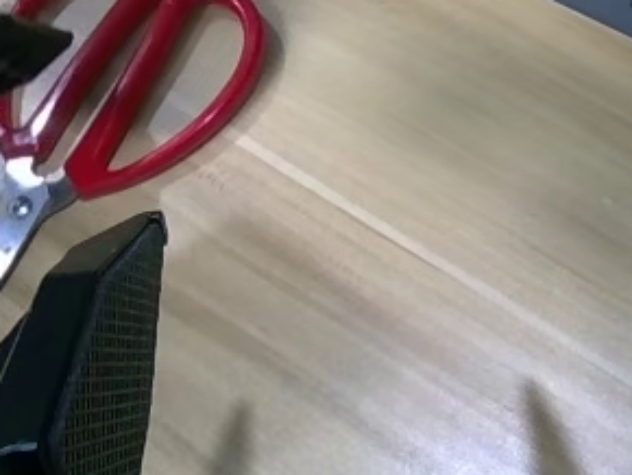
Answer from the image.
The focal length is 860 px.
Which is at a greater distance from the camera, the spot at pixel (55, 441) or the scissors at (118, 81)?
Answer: The scissors at (118, 81) is farther.
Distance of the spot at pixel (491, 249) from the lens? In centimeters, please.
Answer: Maybe 25.6 centimeters.
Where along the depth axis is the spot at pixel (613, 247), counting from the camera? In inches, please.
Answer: Approximately 9.9 inches.
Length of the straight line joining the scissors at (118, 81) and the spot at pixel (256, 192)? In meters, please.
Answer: Just about 0.063 meters.
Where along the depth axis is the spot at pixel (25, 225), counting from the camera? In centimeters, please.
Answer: Approximately 27.5 centimeters.
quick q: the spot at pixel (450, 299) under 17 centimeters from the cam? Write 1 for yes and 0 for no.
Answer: 0
